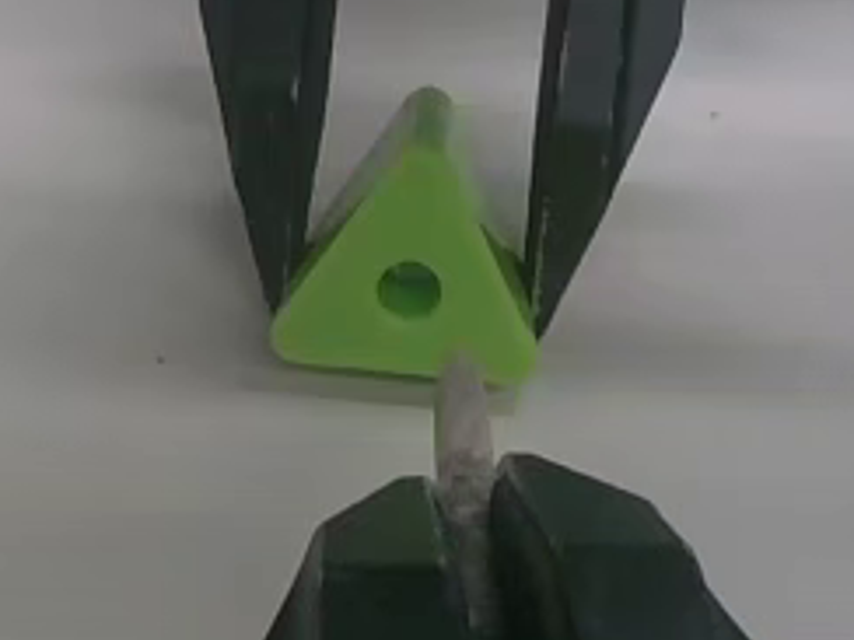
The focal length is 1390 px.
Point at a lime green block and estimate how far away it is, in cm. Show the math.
Pixel: (404, 288)
Endpoints: (402, 371), (424, 89)
Apparent span = √((424 - 402)² + (371 - 89)²) = 283 px
Actual span ≈ 3.6 cm
Depth = focal length · actual span / apparent span = 1390 · 3.6 / 283 = 17.7 cm
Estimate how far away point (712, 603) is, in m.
0.07
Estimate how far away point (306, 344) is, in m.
0.17
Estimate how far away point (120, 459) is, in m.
0.16
